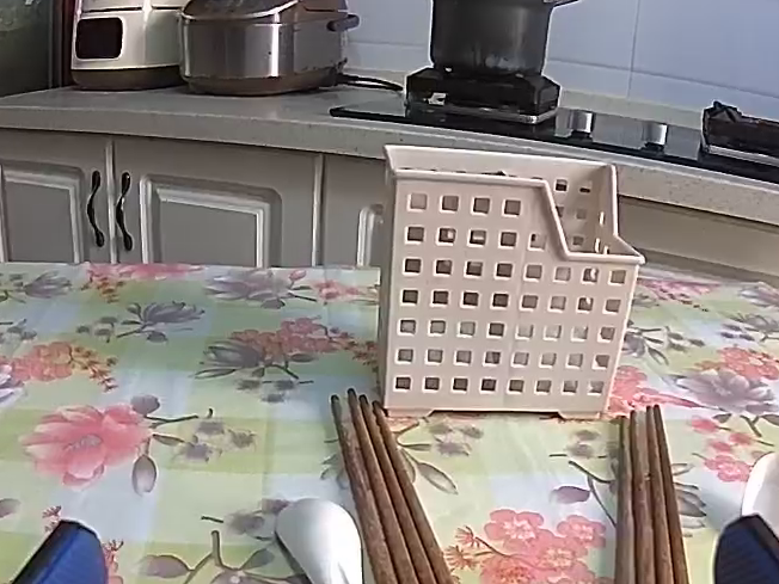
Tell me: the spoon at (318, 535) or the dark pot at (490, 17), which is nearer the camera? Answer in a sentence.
Looking at the spoon at (318, 535) and the dark pot at (490, 17), what sits nearer the lens is the spoon.

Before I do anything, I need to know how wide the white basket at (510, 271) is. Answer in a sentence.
Side to side, the width of the white basket at (510, 271) is about 145 mm.

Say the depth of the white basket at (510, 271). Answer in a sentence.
The estimated depth of the white basket at (510, 271) from the camera is 408 mm.

